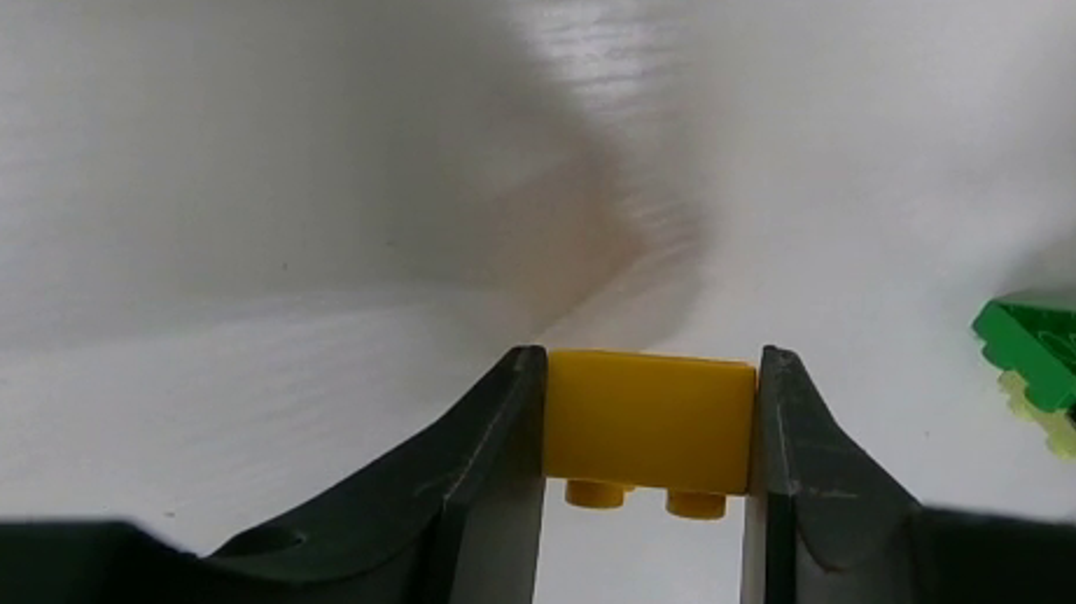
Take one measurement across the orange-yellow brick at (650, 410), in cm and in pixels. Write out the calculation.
Actual size ~ 1.9 cm
Edges: (645, 486), (654, 356)
Size in pixels = sqrt((654 - 645)**2 + (486 - 356)**2) = 130 px
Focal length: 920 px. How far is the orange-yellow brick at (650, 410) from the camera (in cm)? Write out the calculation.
Depth = focal length * actual size / size in pixels = 920 * 1.9 / 130 = 13.4 cm
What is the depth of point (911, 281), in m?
0.21
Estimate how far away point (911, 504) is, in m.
0.09
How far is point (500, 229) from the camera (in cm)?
15.1
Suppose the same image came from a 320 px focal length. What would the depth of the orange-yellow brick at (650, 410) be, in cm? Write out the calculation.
Depth = focal length * actual size / size in pixels = 320 * 1.9 / 130 = 4.7 cm
